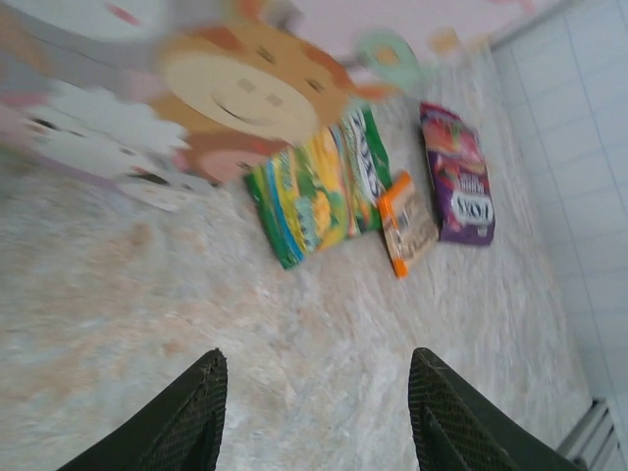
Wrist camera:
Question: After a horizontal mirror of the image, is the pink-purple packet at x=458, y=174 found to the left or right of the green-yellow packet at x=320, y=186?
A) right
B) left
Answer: B

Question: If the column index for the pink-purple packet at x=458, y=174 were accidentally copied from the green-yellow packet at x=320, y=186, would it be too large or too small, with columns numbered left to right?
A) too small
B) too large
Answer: A

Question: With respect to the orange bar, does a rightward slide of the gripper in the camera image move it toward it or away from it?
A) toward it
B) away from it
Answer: A

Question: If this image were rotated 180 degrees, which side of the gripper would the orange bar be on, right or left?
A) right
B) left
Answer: B

